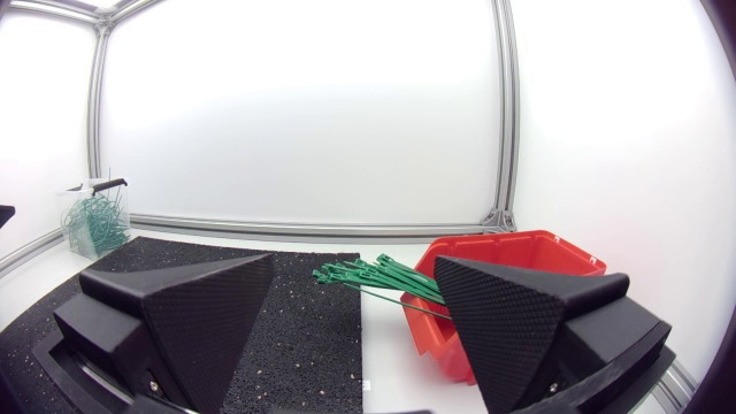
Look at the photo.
The range from the camera to point 499,51 is 53.2 centimetres.
Of the two, point 411,338 and point 171,166, the farther is point 171,166.
Between point 236,68 and point 224,311, the more distant from the lens is point 236,68.
Measured from the camera, point 298,178 is 62.5 centimetres away.
The distance between the lens and point 289,344 is 26.7 centimetres.
Taking depth into account, point 411,338 and point 236,68 are 68.5 centimetres apart.
